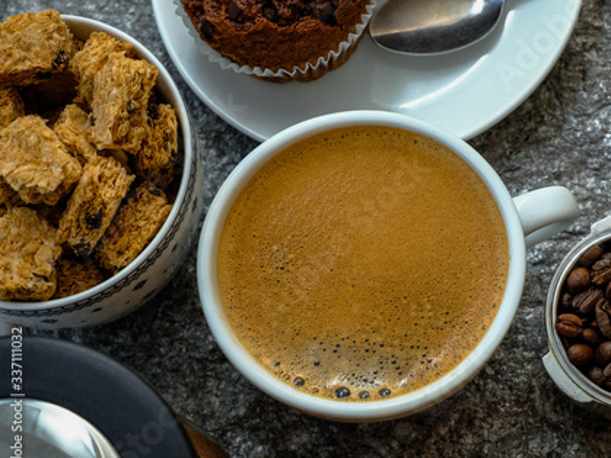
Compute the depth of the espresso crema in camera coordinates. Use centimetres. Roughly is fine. 43
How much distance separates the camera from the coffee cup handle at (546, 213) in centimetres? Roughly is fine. 43
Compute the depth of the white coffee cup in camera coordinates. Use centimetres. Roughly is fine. 42
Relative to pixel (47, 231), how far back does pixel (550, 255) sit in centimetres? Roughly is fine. 7
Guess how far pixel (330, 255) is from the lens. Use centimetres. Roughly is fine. 43
